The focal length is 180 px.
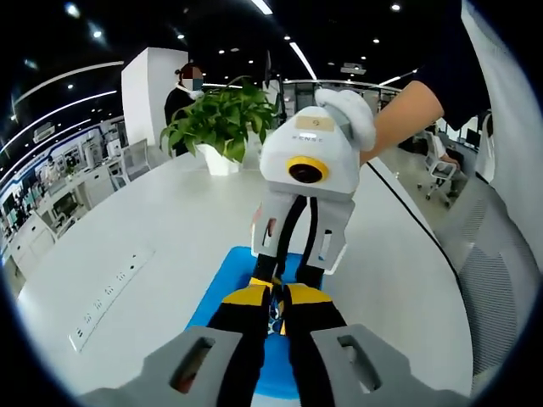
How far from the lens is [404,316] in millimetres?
154

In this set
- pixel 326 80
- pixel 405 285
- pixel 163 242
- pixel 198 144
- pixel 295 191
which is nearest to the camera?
pixel 295 191

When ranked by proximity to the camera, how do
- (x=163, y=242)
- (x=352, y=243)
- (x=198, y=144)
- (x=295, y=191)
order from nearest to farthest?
(x=295, y=191) < (x=352, y=243) < (x=163, y=242) < (x=198, y=144)

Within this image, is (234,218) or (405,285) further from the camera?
(234,218)

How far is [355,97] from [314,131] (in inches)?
1.83

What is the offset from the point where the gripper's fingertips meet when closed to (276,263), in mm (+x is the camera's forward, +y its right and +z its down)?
(31, -2, -9)

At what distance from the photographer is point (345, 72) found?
413.8 cm

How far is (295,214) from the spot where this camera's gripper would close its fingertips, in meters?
0.072

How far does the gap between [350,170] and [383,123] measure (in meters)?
0.146

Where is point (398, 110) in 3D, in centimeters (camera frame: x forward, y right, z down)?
(17.1, 16.4, -12.5)

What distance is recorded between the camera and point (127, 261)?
26.4cm

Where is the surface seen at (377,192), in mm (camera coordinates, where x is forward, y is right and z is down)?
(439, 286, -33)

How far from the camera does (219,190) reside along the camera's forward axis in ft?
1.699

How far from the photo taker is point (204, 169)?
2.353 ft

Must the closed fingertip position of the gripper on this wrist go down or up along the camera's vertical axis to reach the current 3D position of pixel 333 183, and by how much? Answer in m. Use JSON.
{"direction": "up", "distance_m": 0.074}

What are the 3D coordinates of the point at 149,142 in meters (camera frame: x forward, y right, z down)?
(2.351, -2.105, -1.042)

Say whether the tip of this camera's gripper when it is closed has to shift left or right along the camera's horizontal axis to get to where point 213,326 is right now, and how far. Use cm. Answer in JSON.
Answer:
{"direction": "left", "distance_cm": 2.9}

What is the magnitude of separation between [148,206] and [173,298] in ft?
1.252

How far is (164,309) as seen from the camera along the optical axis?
0.624 feet

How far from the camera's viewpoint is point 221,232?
34.3 cm

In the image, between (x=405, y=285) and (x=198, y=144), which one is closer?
(x=405, y=285)

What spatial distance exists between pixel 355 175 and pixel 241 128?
0.470 metres

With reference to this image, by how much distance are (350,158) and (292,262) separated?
154mm

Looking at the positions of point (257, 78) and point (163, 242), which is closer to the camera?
point (163, 242)

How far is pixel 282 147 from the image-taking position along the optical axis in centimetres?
10.8

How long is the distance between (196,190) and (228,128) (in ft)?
0.718

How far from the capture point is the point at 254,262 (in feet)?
0.771
